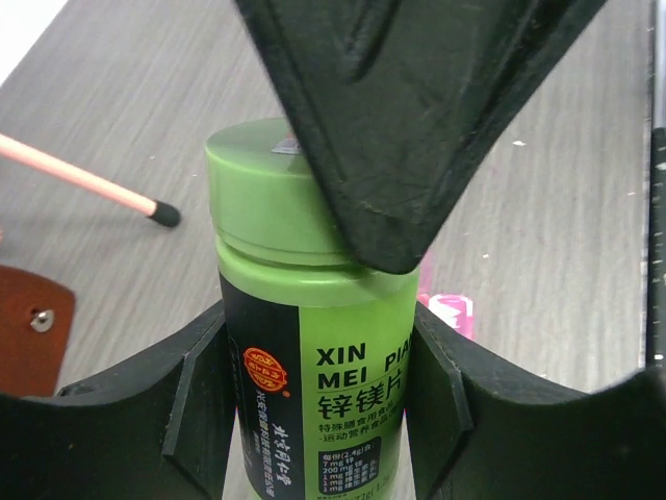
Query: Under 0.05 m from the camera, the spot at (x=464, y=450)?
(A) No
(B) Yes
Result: (A) No
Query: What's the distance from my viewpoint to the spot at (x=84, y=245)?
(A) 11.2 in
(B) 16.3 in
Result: (B) 16.3 in
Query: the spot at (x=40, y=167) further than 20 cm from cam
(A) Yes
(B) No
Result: (A) Yes
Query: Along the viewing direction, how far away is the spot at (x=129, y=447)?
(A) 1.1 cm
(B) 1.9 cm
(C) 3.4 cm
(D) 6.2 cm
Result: (D) 6.2 cm
